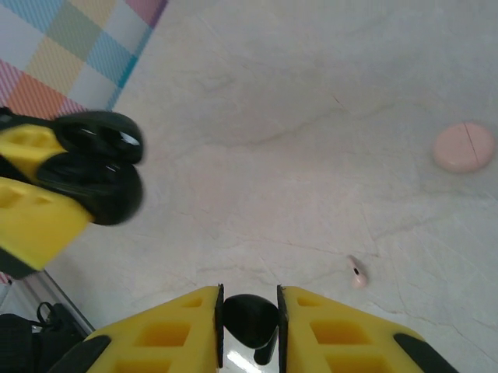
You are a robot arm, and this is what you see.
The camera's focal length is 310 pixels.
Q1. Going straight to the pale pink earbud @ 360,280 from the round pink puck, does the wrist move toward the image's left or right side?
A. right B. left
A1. B

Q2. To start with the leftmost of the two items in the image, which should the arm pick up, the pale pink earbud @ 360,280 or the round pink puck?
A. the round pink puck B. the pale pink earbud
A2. B

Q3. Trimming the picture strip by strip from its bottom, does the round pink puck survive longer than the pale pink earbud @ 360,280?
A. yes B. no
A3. A

